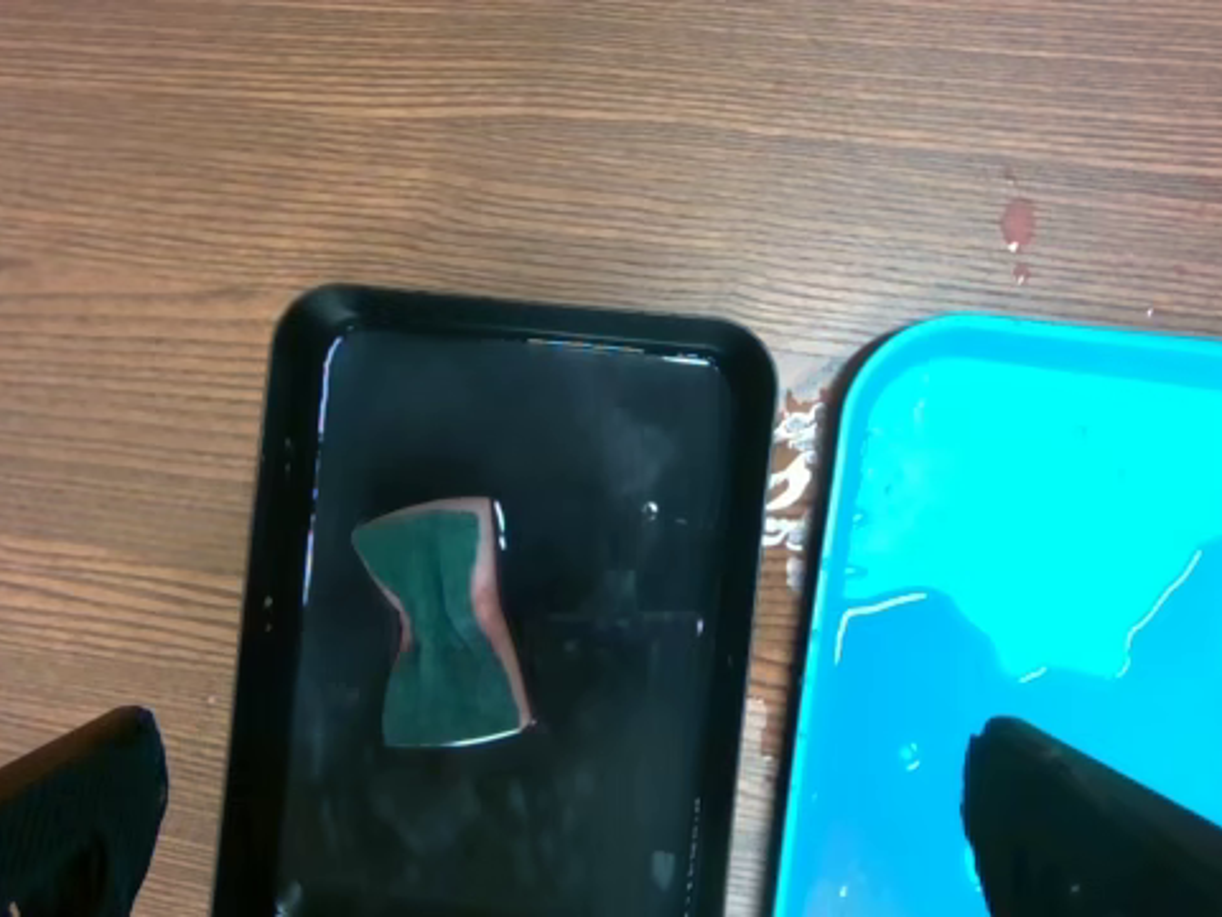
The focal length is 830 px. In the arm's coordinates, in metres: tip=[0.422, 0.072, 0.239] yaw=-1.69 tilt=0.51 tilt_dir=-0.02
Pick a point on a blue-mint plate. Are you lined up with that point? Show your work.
Blue-mint plate: at (1098, 569)
Going straight down, the gripper lands at: (597, 575)
Gap right in the image ≈ 0.198 m
Gap up in the image ≈ 0.005 m
Image right, in the arm's axes = (cos(yaw), sin(yaw)) = (cos(-1.69), sin(-1.69)) = (-0.119, -0.993)
Image up, in the arm's axes = (-sin(yaw), cos(yaw)) = (0.993, -0.119)
Move = gap right × image right + gap up × image up = 0.198 × (-0.119, -0.993) + 0.005 × (0.993, -0.119) = (-0.019, -0.197) m
Goal = tip + move = (0.422, 0.072) + (-0.019, -0.197) = (0.403, -0.125) m
Length of the move = √((-0.019)² + (-0.197)²) = 0.198 m
Lined up (within 0.02 m)? 0.198 ≥ 0.02, so no
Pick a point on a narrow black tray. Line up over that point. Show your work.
Narrow black tray: at (571, 411)
Going straight down, the gripper lands at: (597, 575)
Gap right in the image ≈ -0.010 m
Gap up in the image ≈ 0.066 m
Image right, in the arm's axes = (cos(yaw), sin(yaw)) = (cos(-1.69), sin(-1.69)) = (-0.119, -0.993)
Image up, in the arm's axes = (-sin(yaw), cos(yaw)) = (0.993, -0.119)
Move = gap right × image right + gap up × image up = -0.010 × (-0.119, -0.993) + 0.066 × (0.993, -0.119) = (0.067, 0.002) m
Goal = tip + move = (0.422, 0.072) + (0.067, 0.002) = (0.489, 0.074) m
Length of the move = √(0.067² + 0.002²) = 0.067 m
Already lined up (within 0.02 m)? 0.067 ≥ 0.02, so no
